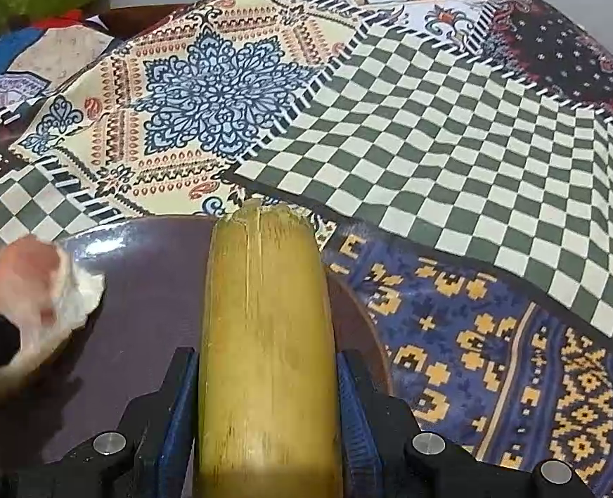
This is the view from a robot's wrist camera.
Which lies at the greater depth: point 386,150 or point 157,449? Point 386,150.
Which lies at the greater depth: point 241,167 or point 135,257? Point 241,167.
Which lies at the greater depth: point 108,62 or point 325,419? Point 108,62.
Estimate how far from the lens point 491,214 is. 8.2 inches.
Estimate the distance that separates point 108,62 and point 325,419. 11.8 inches.
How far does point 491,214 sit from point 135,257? 6.9 inches.
